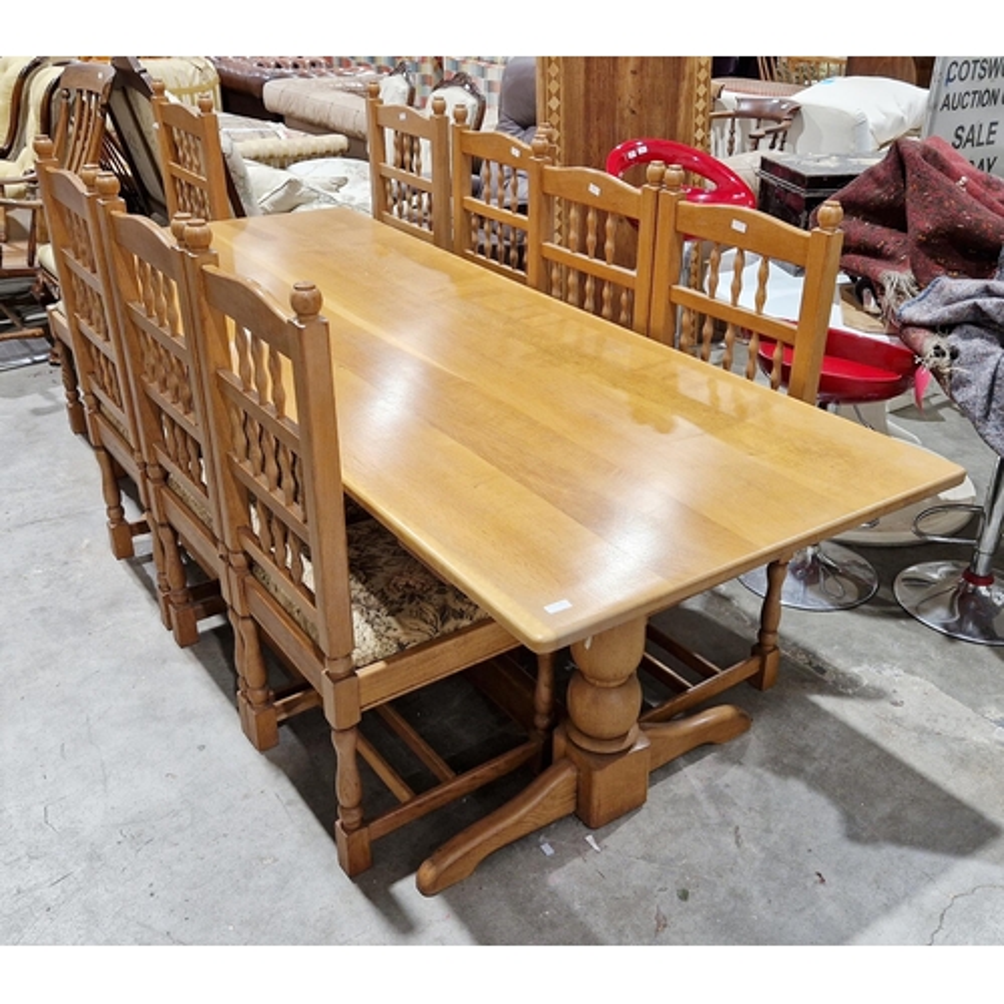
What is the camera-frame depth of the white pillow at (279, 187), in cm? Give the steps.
Edges: (251, 193), (316, 193)
Actual size across the view ≈ 22.7 cm
Size in the image = 316 - 251 = 65 px
Focal length ≈ 1020 px
Distance from the camera = focal length · actual size / size in the image = 1020 · 22.7 / 65 = 356.2 cm
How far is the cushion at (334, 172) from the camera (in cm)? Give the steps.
Edges: (290, 166), (371, 191)
Actual size across the view ≈ 35.3 cm
Size in the image = √((371 - 290)² + (191 - 166)²) = 85 px
Distance from the camera = focal length · actual size / size in the image = 1020 · 35.3 / 85 = 423.6 cm
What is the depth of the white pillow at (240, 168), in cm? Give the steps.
Edges: (224, 129), (253, 215)
Actual size across the view ≈ 29.9 cm
Size in the image = √((253 - 224)² + (215 - 129)²) = 91 px
Distance from the camera = focal length · actual size / size in the image = 1020 · 29.9 / 91 = 335.1 cm
